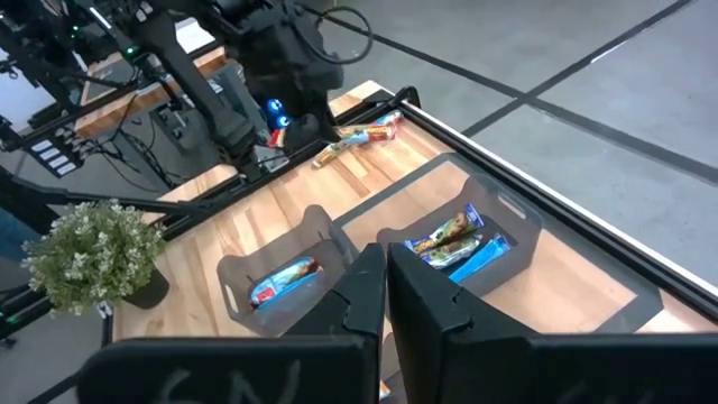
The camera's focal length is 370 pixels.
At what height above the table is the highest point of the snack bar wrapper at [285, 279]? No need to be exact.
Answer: 1 inch
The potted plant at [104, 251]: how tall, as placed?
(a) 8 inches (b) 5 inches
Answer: a
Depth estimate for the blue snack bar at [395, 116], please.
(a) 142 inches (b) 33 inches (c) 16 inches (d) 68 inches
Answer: b
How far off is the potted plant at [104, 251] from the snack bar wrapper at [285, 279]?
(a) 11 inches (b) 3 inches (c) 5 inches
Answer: a
